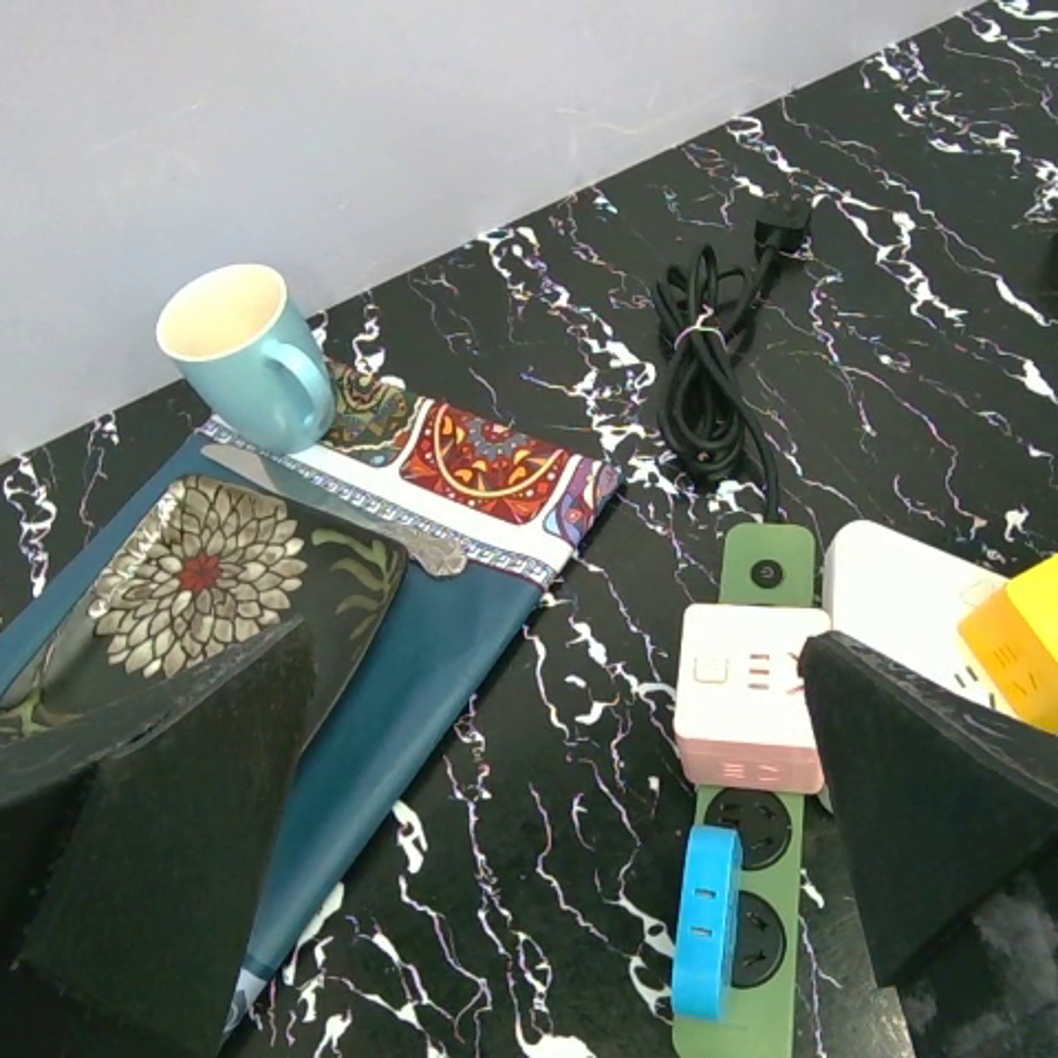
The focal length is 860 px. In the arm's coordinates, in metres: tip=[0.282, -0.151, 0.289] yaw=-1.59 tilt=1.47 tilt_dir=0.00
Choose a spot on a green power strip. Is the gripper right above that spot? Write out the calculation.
Green power strip: at (761, 578)
Where the gripper would land: (687, 938)
Error right in the image ≈ 0.051 m
Error up in the image ≈ 0.158 m
Image right, in the arm's axes = (cos(yaw), sin(yaw)) = (cos(-1.59), sin(-1.59)) = (-0.019, -1.000)
Image up, in the arm's axes = (-sin(yaw), cos(yaw)) = (1.000, -0.019)
Move = error right × image right + error up × image up = 0.051 × (-0.019, -1.000) + 0.158 × (1.000, -0.019) = (0.157, -0.054) m
New position = tip + move = (0.282, -0.151) + (0.157, -0.054) = (0.439, -0.205) m
Distance to move = √(0.157² + (-0.054)²) = 0.166 m
Lined up (within 0.02 m)? 0.166 ≥ 0.02, so no
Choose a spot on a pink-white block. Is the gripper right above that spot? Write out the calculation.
Pink-white block: at (750, 702)
Where the gripper would land: (687, 938)
Error right in the image ≈ 0.037 m
Error up in the image ≈ 0.069 m
Image right, in the arm's axes = (cos(yaw), sin(yaw)) = (cos(-1.59), sin(-1.59)) = (-0.019, -1.000)
Image up, in the arm's axes = (-sin(yaw), cos(yaw)) = (1.000, -0.019)
Move = error right × image right + error up × image up = 0.037 × (-0.019, -1.000) + 0.069 × (1.000, -0.019) = (0.068, -0.038) m
New position = tip + move = (0.282, -0.151) + (0.068, -0.038) = (0.350, -0.189) m
Distance to move = √(0.068² + (-0.038)²) = 0.078 m
Lined up (within 0.02 m)? 0.078 ≥ 0.02, so no
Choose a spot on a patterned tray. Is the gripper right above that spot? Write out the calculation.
Patterned tray: at (214, 585)
Where the gripper would land: (687, 938)
Error right in the image ≈ -0.269 m
Error up in the image ≈ 0.200 m
Image right, in the arm's axes = (cos(yaw), sin(yaw)) = (cos(-1.59), sin(-1.59)) = (-0.019, -1.000)
Image up, in the arm's axes = (-sin(yaw), cos(yaw)) = (1.000, -0.019)
Move = error right × image right + error up × image up = -0.269 × (-0.019, -1.000) + 0.200 × (1.000, -0.019) = (0.205, 0.265) m
New position = tip + move = (0.282, -0.151) + (0.205, 0.265) = (0.487, 0.114) m
Distance to move = √(0.205² + 0.265²) = 0.335 m
Lined up (within 0.02 m)? 0.335 ≥ 0.02, so no
